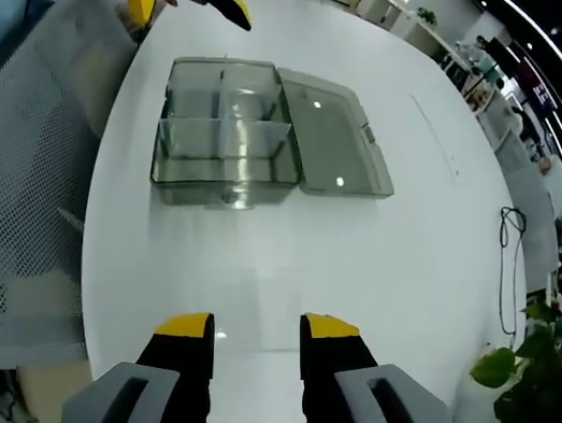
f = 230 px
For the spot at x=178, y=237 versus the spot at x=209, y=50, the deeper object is the spot at x=209, y=50.
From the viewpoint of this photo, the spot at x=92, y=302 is 13.1 centimeters away.
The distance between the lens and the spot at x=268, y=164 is 22.7 centimeters.
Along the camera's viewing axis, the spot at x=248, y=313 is 17.3 centimeters out.
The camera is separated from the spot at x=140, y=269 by 15.7 centimeters.
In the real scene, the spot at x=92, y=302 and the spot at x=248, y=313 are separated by 13.7 centimeters, point to point.
